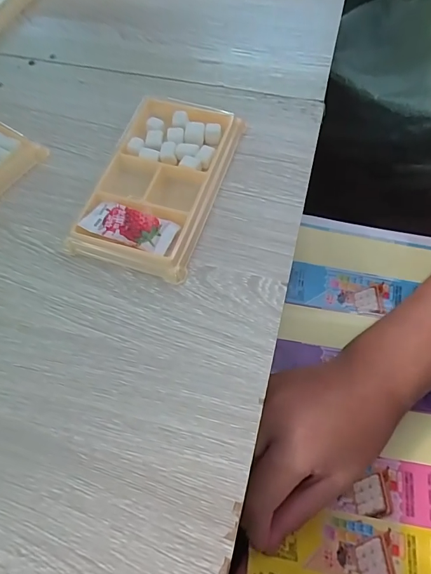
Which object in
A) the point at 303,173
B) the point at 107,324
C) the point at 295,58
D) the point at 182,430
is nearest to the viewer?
the point at 182,430

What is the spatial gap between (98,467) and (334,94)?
1.873 feet

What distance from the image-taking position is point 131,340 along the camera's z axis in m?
0.227

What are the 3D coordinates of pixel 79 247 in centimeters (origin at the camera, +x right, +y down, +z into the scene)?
(-8.3, -2.4, 24.8)

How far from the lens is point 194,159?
27.2 centimetres

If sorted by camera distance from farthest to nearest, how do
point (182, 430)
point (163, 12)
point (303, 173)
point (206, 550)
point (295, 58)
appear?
point (163, 12) > point (295, 58) > point (303, 173) > point (182, 430) > point (206, 550)

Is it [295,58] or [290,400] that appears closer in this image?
[290,400]

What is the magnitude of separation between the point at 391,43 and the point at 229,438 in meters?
0.600

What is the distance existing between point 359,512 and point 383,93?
531 mm

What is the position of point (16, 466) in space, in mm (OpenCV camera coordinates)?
(-99, 89, 200)

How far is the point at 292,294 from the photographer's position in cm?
37.2

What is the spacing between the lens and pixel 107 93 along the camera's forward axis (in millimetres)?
319

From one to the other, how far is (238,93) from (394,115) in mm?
353

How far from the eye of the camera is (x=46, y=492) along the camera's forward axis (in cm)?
19.4

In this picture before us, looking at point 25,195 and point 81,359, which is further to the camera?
point 25,195

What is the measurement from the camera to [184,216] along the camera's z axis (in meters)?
0.249

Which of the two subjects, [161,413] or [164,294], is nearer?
[161,413]

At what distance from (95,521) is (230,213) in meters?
0.186

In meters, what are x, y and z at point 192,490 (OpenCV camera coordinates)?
(-0.011, 0.097, 0.193)

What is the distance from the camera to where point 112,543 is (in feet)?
0.605

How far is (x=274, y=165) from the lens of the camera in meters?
0.280

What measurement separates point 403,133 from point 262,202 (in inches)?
16.23

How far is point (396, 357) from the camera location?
0.264m
